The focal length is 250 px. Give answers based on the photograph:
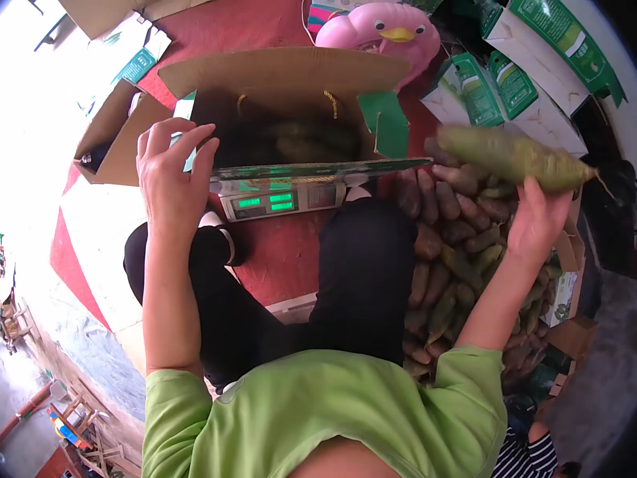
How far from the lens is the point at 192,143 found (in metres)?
0.194

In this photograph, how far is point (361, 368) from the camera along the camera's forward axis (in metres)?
0.284

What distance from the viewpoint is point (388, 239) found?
31.3 cm

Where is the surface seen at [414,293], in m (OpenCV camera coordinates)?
(0.303, 0.169, 0.710)

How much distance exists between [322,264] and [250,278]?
0.422 meters

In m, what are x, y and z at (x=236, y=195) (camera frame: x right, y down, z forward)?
(-0.209, -0.112, 0.595)

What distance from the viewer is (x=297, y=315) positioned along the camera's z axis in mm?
540

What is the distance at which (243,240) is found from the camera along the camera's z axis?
68.8 centimetres

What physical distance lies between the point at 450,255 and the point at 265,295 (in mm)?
591

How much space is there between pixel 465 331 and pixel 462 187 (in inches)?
20.86

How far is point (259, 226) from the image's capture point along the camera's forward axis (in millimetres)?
686

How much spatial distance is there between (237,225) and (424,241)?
0.542 meters

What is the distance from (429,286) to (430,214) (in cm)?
22.6

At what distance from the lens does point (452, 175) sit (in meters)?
0.675

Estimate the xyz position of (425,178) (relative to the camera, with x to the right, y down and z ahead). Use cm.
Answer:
(32.6, -18.3, 67.7)

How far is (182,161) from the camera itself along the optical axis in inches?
7.19

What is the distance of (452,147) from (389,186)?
436 millimetres

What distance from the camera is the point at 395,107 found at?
0.325 m
